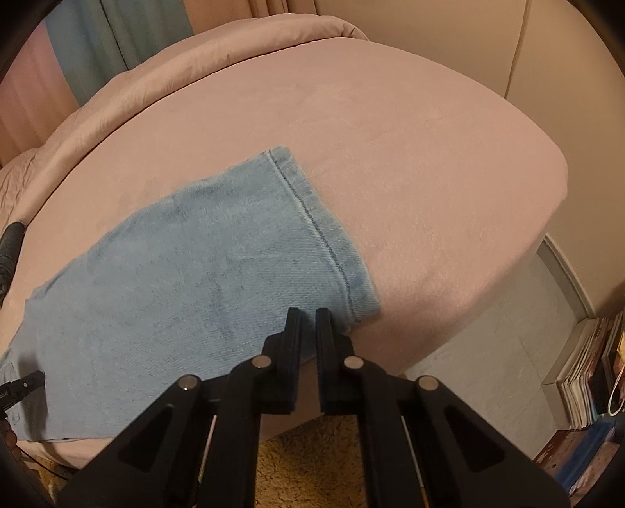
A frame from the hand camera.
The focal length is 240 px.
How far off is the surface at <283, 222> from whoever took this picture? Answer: The depth is 6.1in.
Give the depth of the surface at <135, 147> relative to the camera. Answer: Close to 11.6in.
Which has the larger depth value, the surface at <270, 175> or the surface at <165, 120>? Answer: The farther one is the surface at <165, 120>.
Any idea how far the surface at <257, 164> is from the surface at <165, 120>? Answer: I'd say 12.3in.
